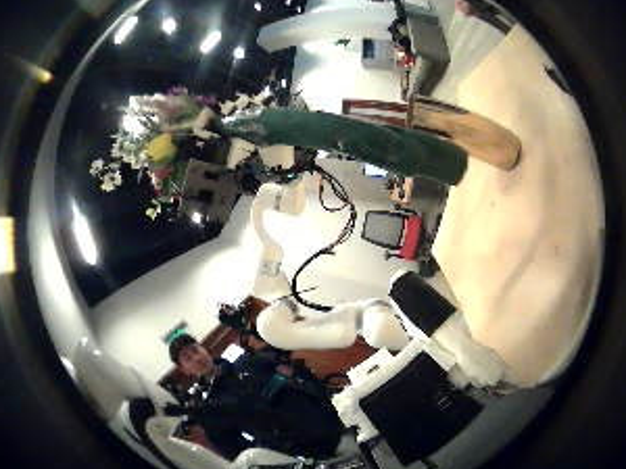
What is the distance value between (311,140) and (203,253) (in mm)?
2496

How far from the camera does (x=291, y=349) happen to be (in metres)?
0.392

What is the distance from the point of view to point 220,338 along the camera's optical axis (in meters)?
1.121

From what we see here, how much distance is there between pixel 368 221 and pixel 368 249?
1.291ft

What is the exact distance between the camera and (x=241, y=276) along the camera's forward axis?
1.782m

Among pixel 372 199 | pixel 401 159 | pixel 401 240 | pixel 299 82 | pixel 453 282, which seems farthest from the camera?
pixel 299 82

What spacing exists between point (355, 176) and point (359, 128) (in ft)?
8.168

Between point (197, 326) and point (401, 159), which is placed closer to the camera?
point (401, 159)

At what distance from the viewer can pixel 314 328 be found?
1.328 ft

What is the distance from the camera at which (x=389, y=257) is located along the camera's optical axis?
5.741ft

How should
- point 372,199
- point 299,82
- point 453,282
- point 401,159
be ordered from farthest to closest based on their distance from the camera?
point 299,82 > point 372,199 > point 453,282 > point 401,159

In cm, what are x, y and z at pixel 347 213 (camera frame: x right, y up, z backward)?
(51.5, 31.0, -231.6)

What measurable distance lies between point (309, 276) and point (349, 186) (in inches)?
58.97

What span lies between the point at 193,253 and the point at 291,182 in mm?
2367

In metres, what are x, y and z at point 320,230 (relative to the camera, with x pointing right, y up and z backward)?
(0.102, 0.058, -2.216)

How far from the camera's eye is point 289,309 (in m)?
0.440

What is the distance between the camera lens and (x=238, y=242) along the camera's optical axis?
2294 millimetres

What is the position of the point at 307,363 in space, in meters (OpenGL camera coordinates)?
(-0.056, -1.220, -1.238)

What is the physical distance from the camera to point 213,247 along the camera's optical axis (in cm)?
216.6

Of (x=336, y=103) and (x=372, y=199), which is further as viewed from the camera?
(x=336, y=103)

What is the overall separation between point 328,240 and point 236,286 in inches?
50.74

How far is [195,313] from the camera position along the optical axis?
1.208 metres

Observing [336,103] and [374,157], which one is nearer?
[374,157]
